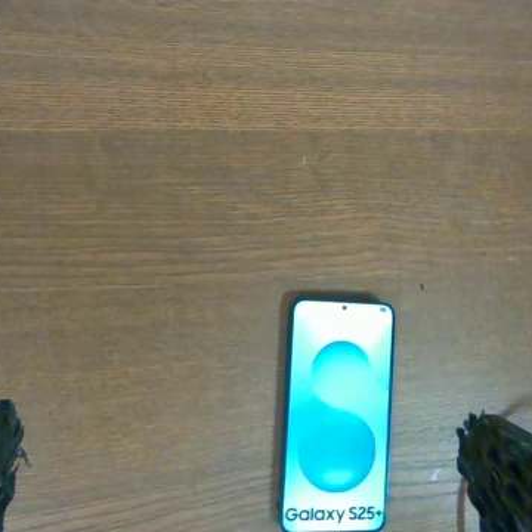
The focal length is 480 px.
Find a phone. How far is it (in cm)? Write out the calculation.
Pixel: (340, 361)
Endpoints: (286, 413), (389, 418)
Apparent size = √((389 - 286)² + (418 - 413)²) = 103 px
Actual size ≈ 7.4 cm
Depth = focal length × actual size / apparent size = 480 × 7.4 / 103 = 34.5 cm
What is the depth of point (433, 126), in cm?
36.9
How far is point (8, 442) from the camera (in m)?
0.09
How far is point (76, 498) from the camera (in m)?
0.30
